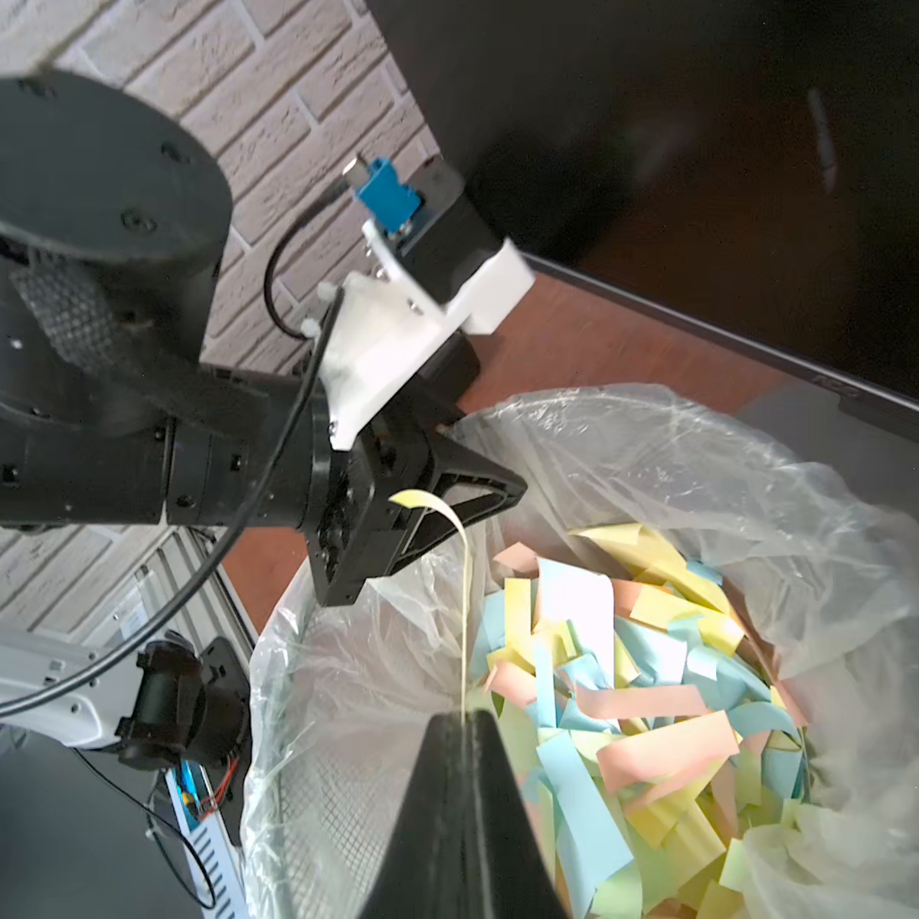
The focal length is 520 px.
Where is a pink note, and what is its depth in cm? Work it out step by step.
Pixel: (660, 700)
Edge pixels: (577, 703), (703, 701)
Apparent size = sqrt((703 - 577)**2 + (703 - 701)**2) = 126 px
Physical size ~ 6.4 cm
Distance from the camera = focal length * physical size / apparent size = 520 * 6.4 / 126 = 26.4 cm
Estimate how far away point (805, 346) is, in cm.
27.6
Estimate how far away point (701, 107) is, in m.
0.22
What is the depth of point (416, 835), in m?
0.06
